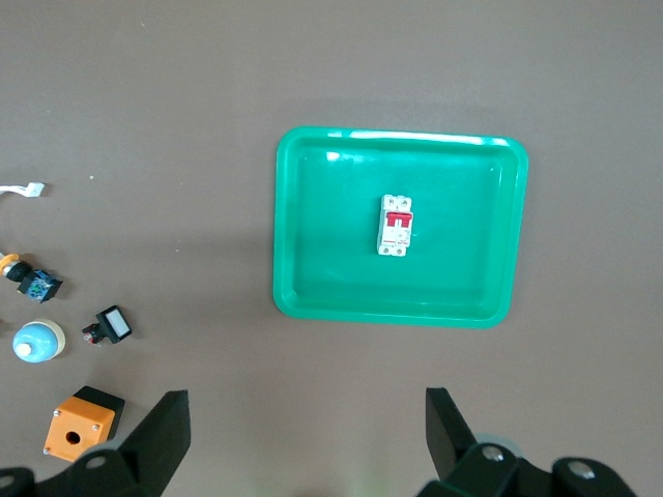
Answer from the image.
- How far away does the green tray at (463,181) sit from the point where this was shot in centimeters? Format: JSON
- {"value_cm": 55.4}
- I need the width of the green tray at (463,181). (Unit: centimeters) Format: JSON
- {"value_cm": 33.2}
